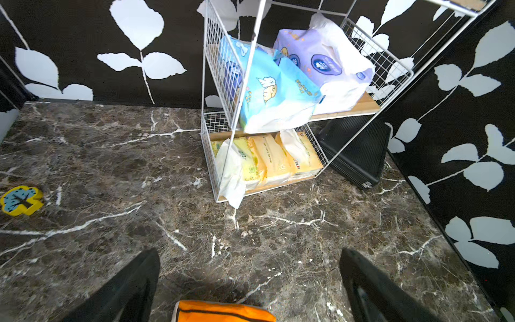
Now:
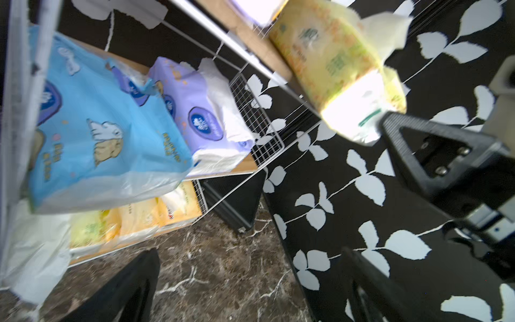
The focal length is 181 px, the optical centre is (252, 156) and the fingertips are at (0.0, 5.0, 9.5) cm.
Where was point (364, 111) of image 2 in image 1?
out of view
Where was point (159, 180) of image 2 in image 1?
[301, 107]
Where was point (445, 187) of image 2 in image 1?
out of view
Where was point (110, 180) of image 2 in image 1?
[275, 108]
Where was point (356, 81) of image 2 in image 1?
out of view
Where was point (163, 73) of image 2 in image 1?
[285, 39]
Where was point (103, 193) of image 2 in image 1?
[273, 116]
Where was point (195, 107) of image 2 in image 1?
[314, 55]
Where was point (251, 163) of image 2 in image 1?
[371, 104]
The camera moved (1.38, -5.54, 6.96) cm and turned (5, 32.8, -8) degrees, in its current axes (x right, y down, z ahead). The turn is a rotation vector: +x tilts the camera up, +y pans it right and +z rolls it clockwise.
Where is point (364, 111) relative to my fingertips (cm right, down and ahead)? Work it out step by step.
In image 1: out of view, so can't triangulate
Depth ≈ 14.9 cm
Right of the camera ≈ 9.2 cm
Down from the camera ≈ -3.4 cm
Offset = (right, down, depth) - fingertips = (9.2, -3.4, 14.9) - (0.0, 5.0, 9.5) = (9.2, -8.4, 5.4) cm
Would closing now pinch that exact spot? no
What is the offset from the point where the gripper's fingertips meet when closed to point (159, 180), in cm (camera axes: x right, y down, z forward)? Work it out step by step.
In image 1: (301, 107)
Lens distortion: small, but non-square pixels can throw off triangulation
Depth ≈ 14.9 cm
Right of the camera = (x - centre x) * depth / focal length = (159 - 252) * 14.9 / 181 = -7.7 cm
Down from the camera = (y - centre y) * depth / focal length = (180 - 156) * 14.9 / 181 = 2.0 cm
Offset = (right, down, depth) - fingertips = (-7.7, 2.0, 14.9) - (0.0, 5.0, 9.5) = (-7.7, -3.0, 5.4) cm
Would closing now pinch that exact spot? no
